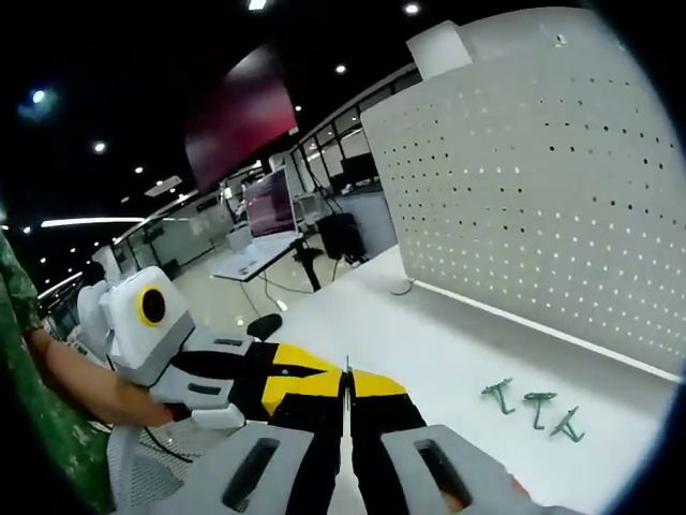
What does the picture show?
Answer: A gripper with black and yellow fingers reaches over a white table with small green pieces and an upright pegboard, in a large room with a laptop and screens behind.
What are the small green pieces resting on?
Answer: They are on the white tabletop.
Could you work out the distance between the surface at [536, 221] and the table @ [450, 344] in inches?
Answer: 8.4 inches
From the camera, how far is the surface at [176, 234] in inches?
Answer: 188.4 inches
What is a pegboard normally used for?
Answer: Hanging tools or other items
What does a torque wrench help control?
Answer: How tightly a bolt is turned
